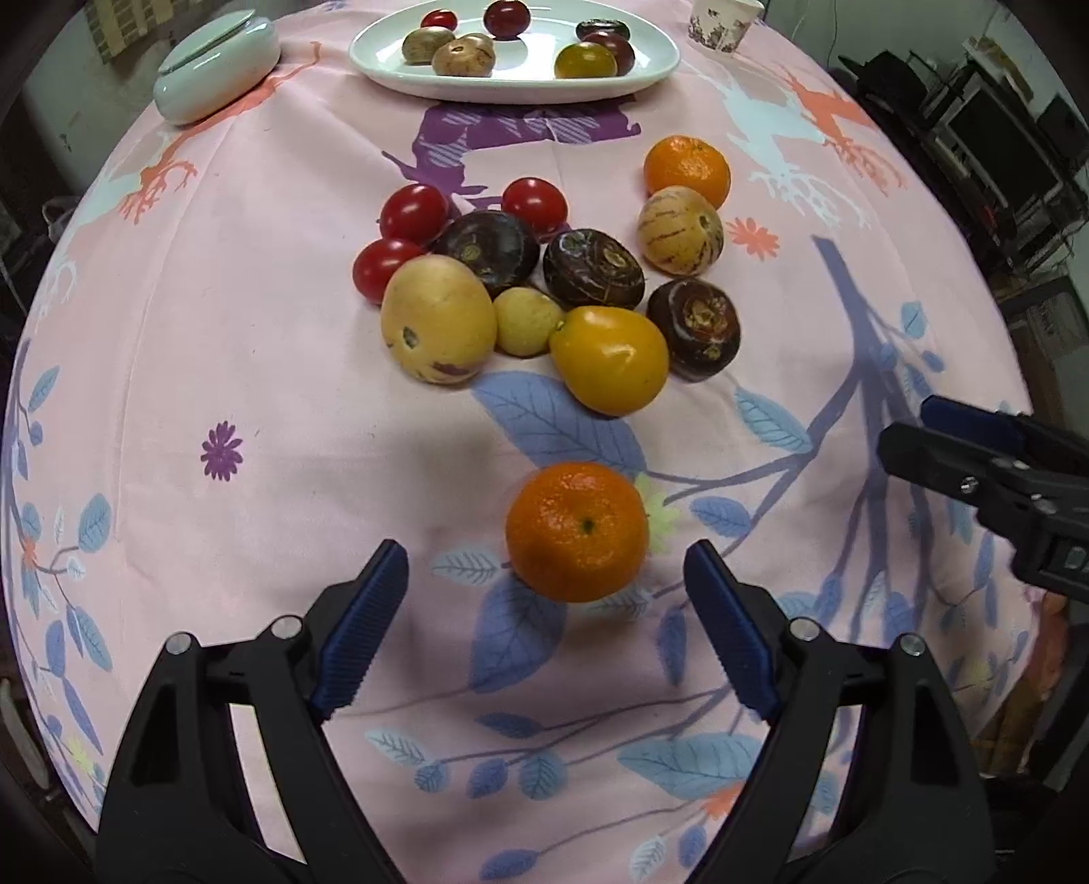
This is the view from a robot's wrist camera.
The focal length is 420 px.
Can you estimate how wide the orange located at (576, 523) actually is in millimeters? Leave out the unit.
Answer: 44
The orange located at (576, 523) and the yellow-brown round fruit located at (436, 308): distance in millimeters? Leave out the unit.
Answer: 77
